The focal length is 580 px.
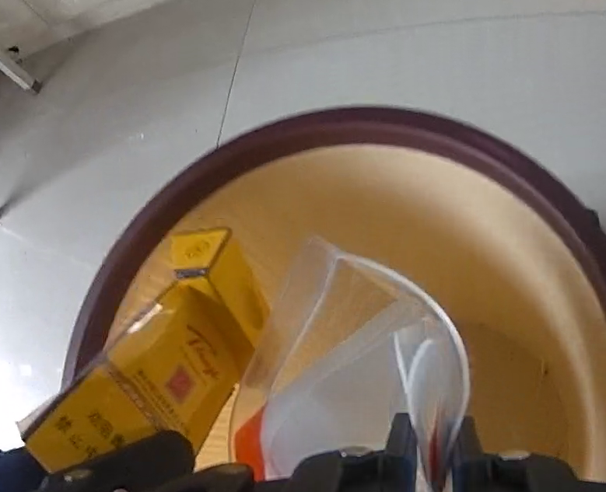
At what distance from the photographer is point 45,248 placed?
1069 mm

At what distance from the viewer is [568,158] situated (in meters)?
0.699

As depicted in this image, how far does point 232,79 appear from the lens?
100.0 cm

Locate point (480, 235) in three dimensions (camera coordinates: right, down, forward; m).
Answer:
(0.085, -0.005, 0.269)

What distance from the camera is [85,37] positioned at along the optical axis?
4.197ft

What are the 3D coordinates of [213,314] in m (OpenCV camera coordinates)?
(-0.031, 0.022, 0.194)

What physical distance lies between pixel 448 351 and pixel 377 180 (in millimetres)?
144

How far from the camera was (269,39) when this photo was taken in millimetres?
999

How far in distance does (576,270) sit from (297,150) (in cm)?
12.8

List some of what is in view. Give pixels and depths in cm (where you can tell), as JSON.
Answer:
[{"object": "clear plastic bag", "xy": [348, 354]}, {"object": "carton", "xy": [169, 361], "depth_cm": 17.1}, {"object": "bin", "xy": [581, 229], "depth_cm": 17.5}]

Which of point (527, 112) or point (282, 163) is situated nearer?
point (282, 163)

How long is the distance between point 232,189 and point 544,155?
0.574 meters

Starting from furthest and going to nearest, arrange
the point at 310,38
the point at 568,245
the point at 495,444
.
the point at 310,38 → the point at 495,444 → the point at 568,245

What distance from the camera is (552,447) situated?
37.5 cm

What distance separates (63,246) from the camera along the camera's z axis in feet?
3.430

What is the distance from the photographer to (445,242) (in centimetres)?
29.8

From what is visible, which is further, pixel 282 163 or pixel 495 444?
pixel 495 444

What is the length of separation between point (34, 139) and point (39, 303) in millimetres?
409
